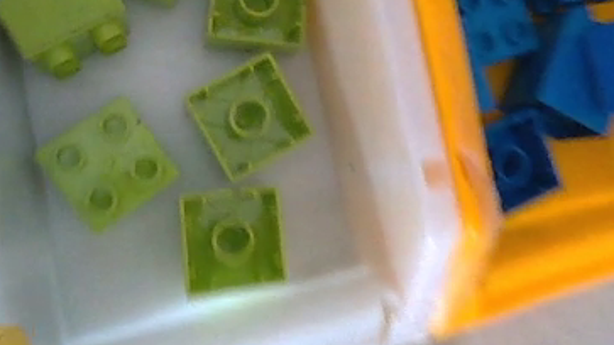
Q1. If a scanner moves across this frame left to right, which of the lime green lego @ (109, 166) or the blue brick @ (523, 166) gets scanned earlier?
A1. the lime green lego

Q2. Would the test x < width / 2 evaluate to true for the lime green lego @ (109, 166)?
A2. yes

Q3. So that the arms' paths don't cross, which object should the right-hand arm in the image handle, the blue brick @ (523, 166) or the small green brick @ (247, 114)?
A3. the blue brick

